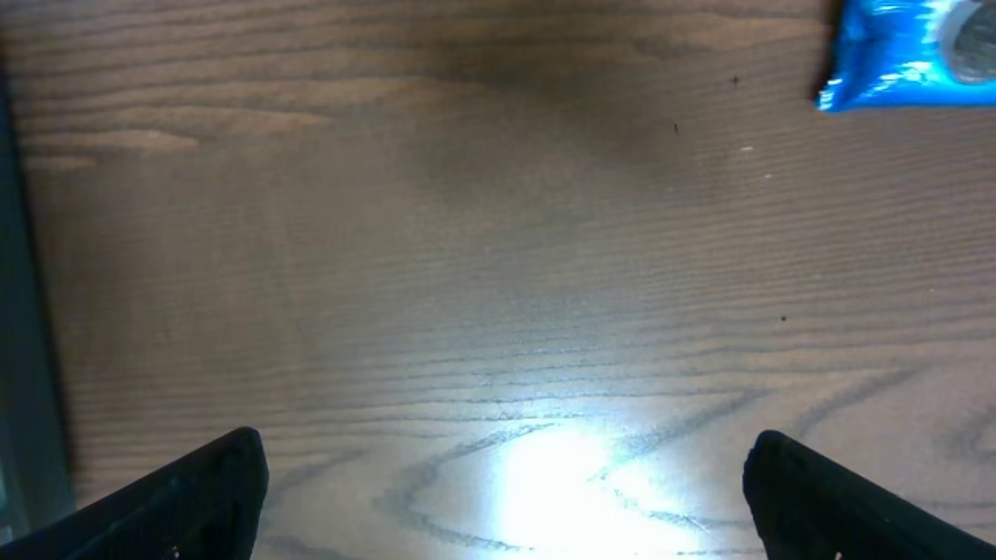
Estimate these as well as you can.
> What lateral and vertical jog brings the TCP onto the line toward the blue packet at (914,52)?
1. left 195 mm; up 66 mm 2. right 195 mm; up 66 mm 3. left 195 mm; down 66 mm 4. right 195 mm; down 66 mm
2
> How far is it, along the gripper's heading, from the fingertips to the blue packet at (914,52)?
1. 329 mm 2. 190 mm
2
